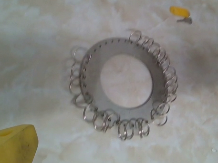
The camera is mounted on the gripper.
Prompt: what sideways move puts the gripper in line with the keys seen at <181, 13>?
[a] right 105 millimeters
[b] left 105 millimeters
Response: a

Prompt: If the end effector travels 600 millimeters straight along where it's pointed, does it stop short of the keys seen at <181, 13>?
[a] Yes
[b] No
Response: b

